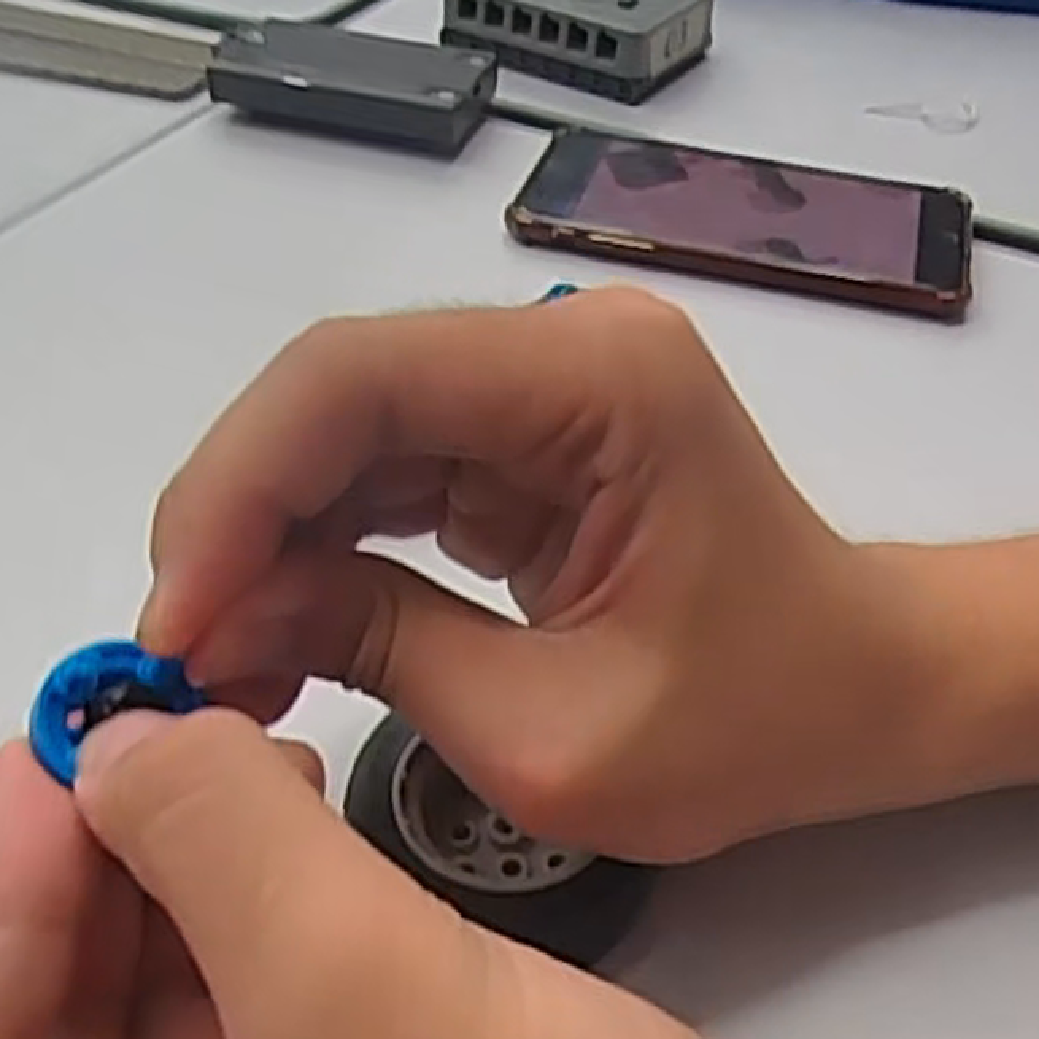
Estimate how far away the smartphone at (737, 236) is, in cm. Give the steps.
Edge pixels: (523, 180), (971, 260)
Actual span parallel to the image plane ≈ 16.2 cm
Span in the image = √((971 - 523)² + (260 - 180)²) = 455 px
Focal length ≈ 1250 px
Depth = focal length × actual span / span in the image = 1250 × 16.2 / 455 = 44.5 cm
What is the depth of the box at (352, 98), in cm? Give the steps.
Edge pixels: (211, 56), (488, 111)
Actual span parallel to the image plane ≈ 11.2 cm
Span in the image = √((488 - 211)² + (111 - 56)²) = 282 px
Depth = focal length × actual span / span in the image = 1250 × 11.2 / 282 = 49.6 cm
